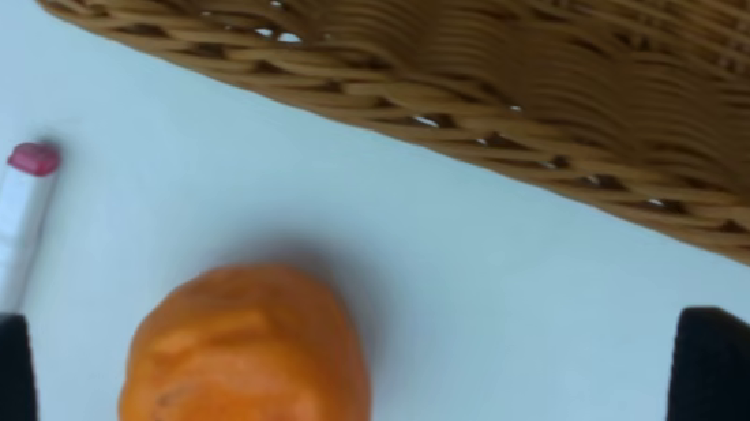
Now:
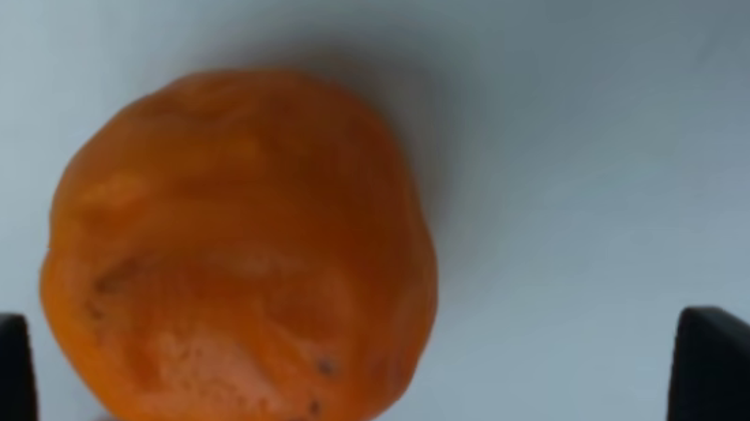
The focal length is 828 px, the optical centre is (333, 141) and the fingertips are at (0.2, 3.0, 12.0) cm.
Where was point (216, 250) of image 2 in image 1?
[233, 380]
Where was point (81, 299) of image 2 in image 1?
[148, 411]
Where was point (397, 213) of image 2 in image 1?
[345, 356]
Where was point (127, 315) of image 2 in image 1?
out of view
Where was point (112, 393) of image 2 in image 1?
out of view
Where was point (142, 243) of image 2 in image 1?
[188, 376]
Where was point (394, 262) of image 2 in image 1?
[343, 386]
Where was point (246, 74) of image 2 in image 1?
[251, 269]
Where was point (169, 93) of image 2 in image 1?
[204, 281]
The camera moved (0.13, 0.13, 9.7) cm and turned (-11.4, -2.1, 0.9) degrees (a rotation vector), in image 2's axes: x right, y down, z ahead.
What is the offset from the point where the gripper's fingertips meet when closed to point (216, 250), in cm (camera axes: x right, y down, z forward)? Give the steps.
Same point in image 1: (233, 380)
Lens distortion: small
With the camera's turn undone = (233, 380) rotated by (11.4, 2.1, -0.9) degrees = (269, 210)
Parallax in x = 269 - 216 = 53 px
Pixels from centre = 269 - 333 = -64 px
Depth = (focal length × move right - pixels from centre × move ahead) / parallax = (828 × 0.13 - (-64) × 9.7) / 53 = (107.64 - (-620.8)) / 53 = 728.44 / 53 = 13.7 cm
Right of the camera = (x - centre x) × depth / focal length = (216 - 333) × 13.7 / 828 = -1.9 cm
Down from the camera = (y - centre y) × depth / focal length = (250 - 141) × 13.7 / 828 = 1.8 cm
From the fingertips = (right, down, depth) - fingertips = (-1.9, 1.8, 13.7) - (0.2, 3.0, 12.0) = (-2.1, -1.2, 1.7) cm
Would the fingertips close on that exact spot? no
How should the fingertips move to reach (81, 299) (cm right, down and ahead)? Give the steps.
Same point in image 1: (148, 411)
Lens distortion: small
With the camera's turn undone = (148, 411) rotated by (11.4, 2.1, -0.9) degrees = (190, 239)
Parallax in x = 190 - 81 = 109 px
Pixels from centre = 190 - 333 = -143 px
Depth = (focal length × move right - pixels from centre × move ahead) / parallax = (828 × 0.13 - (-143) × 9.7) / 109 = (107.64 - (-1387.1)) / 109 = 1494.74 / 109 = 13.7 cm
Right of the camera = (x - centre x) × depth / focal length = (81 - 333) × 13.7 / 828 = -4.2 cm
Down from the camera = (y - centre y) × depth / focal length = (299 - 141) × 13.7 / 828 = 2.6 cm
From the fingertips = (right, down, depth) - fingertips = (-4.2, 2.6, 13.7) - (0.2, 3.0, 12.0) = (-4.4, -0.4, 1.7) cm
Would the fingertips close on that exact spot? no
